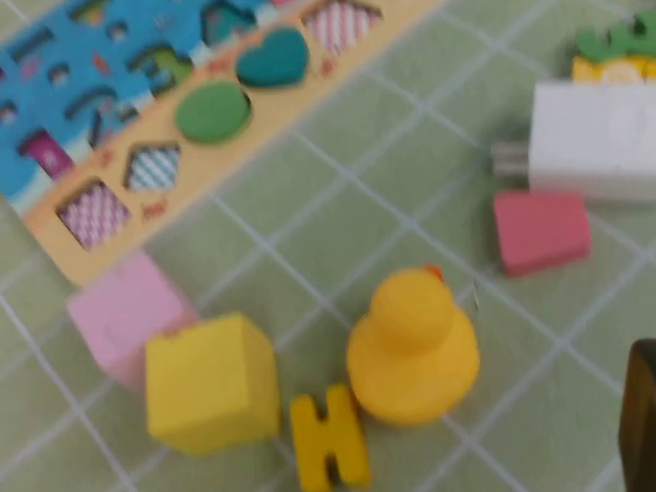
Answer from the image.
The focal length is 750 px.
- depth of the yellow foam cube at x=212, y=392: 25.6 cm
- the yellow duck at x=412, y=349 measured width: 4.9 cm
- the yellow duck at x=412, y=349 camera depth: 25.5 cm
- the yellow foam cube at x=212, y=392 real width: 4.8 cm
